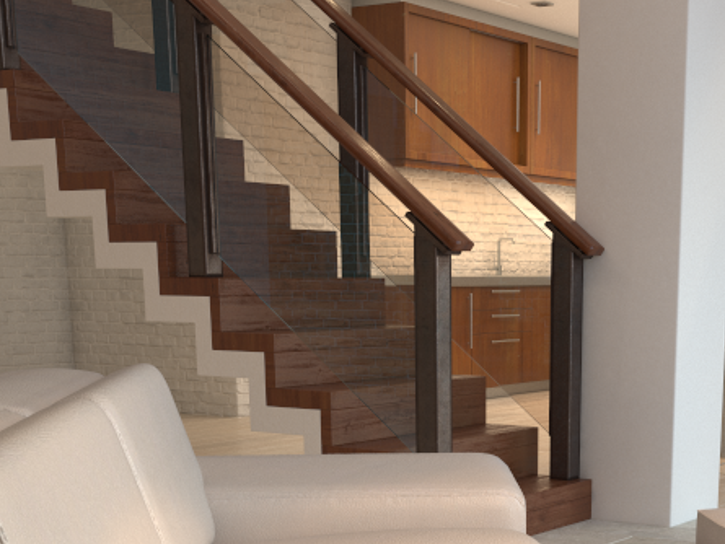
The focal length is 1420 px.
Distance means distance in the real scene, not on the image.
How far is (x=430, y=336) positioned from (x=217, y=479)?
1750mm

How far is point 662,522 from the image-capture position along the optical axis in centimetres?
537

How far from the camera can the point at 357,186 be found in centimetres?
505

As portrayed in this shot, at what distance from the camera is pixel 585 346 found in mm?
5584

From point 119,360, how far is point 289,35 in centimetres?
456

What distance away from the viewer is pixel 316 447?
512cm

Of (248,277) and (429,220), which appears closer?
(429,220)

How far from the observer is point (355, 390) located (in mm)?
5066

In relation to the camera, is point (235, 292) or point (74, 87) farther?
point (74, 87)

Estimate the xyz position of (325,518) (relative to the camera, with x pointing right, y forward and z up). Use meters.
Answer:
(-0.09, 3.07, -0.52)

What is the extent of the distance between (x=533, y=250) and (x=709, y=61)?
927 millimetres

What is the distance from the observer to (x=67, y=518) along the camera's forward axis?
1.67 m

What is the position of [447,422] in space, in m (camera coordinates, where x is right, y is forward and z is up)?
(0.28, 4.85, -0.49)

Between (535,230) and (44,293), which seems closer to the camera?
(535,230)

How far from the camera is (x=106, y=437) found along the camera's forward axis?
2.14m

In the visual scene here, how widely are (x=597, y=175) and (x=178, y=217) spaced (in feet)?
5.40

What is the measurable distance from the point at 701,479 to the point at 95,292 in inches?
234

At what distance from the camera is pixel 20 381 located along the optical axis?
2.74 meters

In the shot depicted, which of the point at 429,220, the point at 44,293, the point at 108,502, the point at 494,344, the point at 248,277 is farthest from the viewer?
the point at 44,293

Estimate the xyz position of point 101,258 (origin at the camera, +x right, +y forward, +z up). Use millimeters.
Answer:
(-981, 5745, 32)

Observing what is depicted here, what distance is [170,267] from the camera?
5546mm

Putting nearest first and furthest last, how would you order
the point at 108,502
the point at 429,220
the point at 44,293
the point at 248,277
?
1. the point at 108,502
2. the point at 429,220
3. the point at 248,277
4. the point at 44,293

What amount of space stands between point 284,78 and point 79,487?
3.50 m
